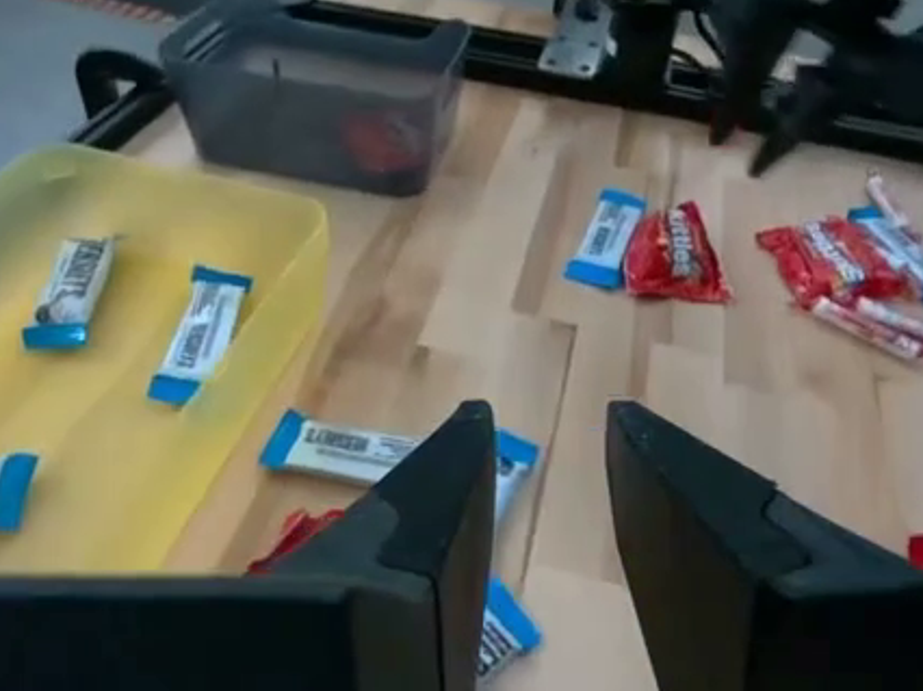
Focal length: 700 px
Width of the red packet @ x=672, y=269 please. (in millimeters)
Just about 57 millimetres.

depth of the red packet @ x=672, y=269
(in millimeters)
It's 451 millimetres away.

